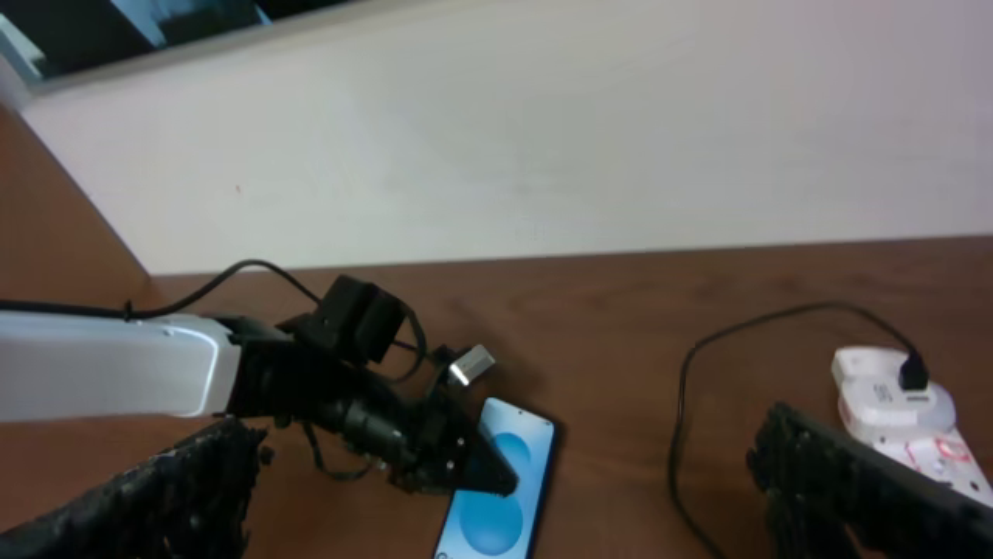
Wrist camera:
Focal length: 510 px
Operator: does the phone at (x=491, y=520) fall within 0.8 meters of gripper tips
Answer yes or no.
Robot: yes
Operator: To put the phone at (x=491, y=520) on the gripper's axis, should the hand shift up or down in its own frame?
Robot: down
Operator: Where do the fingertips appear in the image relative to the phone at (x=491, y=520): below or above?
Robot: above
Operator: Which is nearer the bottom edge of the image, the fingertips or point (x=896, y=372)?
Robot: the fingertips
